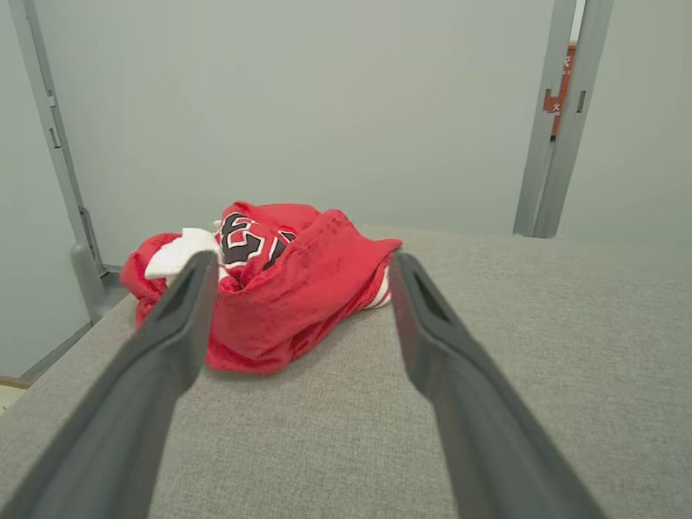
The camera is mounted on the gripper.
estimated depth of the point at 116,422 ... 61 millimeters
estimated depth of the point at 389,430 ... 276 millimeters
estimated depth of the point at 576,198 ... 802 millimeters
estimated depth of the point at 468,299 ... 394 millimeters
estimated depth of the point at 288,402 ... 293 millimeters
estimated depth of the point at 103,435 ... 59 millimeters
